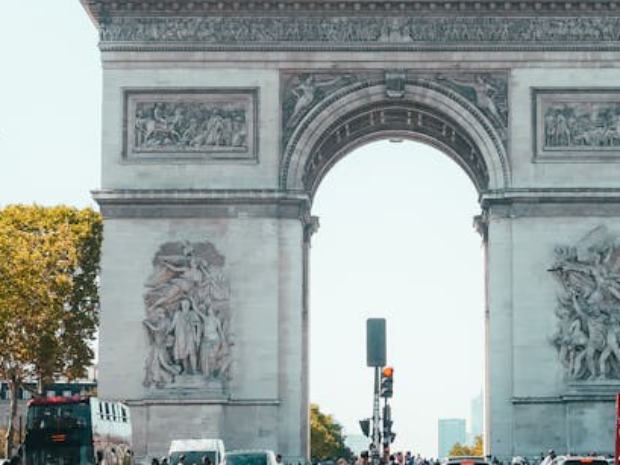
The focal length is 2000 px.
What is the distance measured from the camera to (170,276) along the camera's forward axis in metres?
65.1

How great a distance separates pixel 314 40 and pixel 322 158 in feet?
21.2

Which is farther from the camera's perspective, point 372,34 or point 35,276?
point 35,276

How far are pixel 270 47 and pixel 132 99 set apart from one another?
15.9 feet

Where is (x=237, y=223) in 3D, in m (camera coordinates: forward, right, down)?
(65.56, -2.37, -0.30)

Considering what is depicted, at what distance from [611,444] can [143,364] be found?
15.2 metres

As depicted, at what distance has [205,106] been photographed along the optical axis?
65856 millimetres

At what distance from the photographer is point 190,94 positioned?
6593 centimetres

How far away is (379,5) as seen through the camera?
65.1 metres

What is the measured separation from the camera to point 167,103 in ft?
216

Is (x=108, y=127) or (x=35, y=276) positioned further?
(x=35, y=276)

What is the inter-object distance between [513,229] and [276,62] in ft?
31.2

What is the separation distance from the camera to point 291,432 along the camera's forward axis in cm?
6603

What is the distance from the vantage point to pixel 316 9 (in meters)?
65.5

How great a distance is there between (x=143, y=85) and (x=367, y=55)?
7.42 m

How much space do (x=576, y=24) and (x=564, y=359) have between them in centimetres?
1099

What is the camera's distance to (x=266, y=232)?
65.5 metres

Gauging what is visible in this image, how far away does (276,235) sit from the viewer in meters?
65.5

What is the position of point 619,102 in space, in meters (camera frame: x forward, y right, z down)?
(65.58, 10.19, -4.29)

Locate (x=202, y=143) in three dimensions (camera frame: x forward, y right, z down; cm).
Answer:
(6584, -353, -294)
